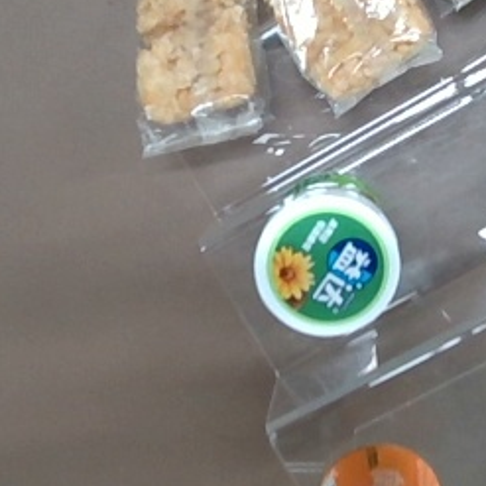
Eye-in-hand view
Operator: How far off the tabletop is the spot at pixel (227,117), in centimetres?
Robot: 6.1
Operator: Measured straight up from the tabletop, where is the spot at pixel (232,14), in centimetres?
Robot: 4.4
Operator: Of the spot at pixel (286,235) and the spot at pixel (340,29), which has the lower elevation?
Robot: spot at pixel (340,29)
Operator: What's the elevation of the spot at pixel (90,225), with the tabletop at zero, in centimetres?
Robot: 0.0
